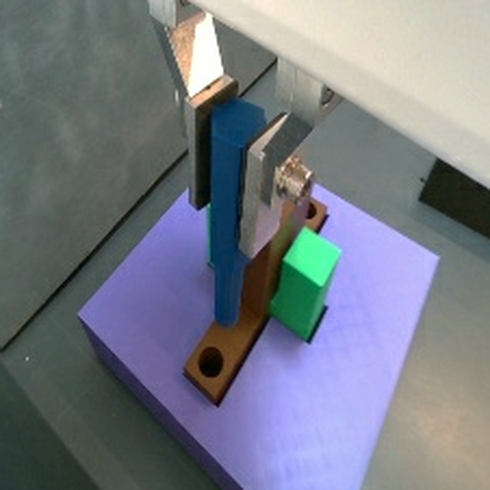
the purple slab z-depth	23.5 centimetres
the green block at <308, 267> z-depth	23.4 centimetres
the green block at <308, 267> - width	3.3 centimetres
